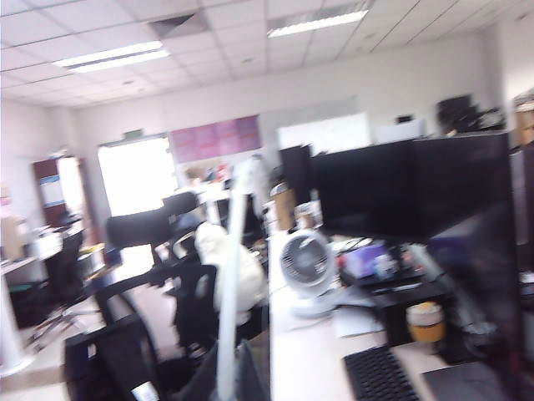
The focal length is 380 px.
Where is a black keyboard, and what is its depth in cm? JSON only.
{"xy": [377, 376], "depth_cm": 94.8}
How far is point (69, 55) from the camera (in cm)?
424.9
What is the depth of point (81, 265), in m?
3.914
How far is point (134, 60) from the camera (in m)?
4.785
